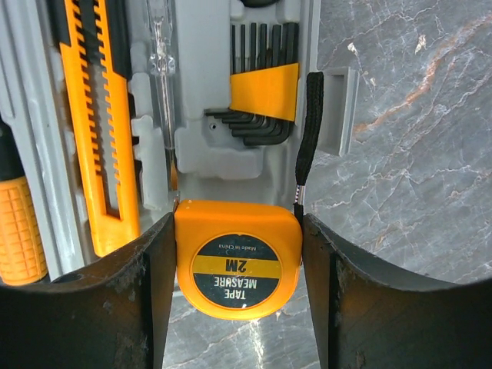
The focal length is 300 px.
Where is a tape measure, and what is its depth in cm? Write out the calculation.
Position in the image: (240, 249)
Endpoints: (232, 319), (239, 203)
Size in the image = √((239 − 232)² + (319 − 203)²) = 116 px
Physical size ≈ 5.7 cm
Distance = focal length × physical size ÷ size in the image = 300 × 5.7 ÷ 116 = 14.7 cm
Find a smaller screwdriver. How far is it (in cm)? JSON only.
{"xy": [23, 261], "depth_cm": 14.2}
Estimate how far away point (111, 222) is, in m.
0.146
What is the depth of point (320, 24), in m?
0.167
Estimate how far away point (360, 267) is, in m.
0.083
